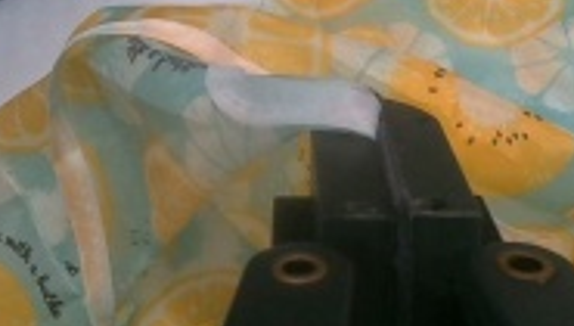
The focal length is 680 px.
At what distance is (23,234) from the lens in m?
0.206

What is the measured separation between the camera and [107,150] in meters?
0.180

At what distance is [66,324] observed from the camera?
202mm

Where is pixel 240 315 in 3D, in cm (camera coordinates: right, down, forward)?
(-0.4, 1.4, 6.5)

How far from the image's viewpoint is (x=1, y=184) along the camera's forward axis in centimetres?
20.9

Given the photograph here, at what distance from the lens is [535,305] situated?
0.065 meters

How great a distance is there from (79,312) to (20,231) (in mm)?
30

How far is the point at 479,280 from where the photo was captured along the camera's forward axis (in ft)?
0.230

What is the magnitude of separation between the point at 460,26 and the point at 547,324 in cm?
20.9

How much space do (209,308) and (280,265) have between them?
124mm

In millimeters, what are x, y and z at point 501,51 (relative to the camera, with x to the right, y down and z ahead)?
(80, -42, 247)

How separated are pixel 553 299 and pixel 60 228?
16.6cm

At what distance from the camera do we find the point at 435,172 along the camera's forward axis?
8.8cm

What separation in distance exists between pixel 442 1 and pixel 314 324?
0.730ft

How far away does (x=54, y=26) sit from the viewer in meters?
0.298

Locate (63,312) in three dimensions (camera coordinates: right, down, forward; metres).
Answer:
(-0.065, 0.043, 0.202)

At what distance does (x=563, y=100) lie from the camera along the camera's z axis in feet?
0.763
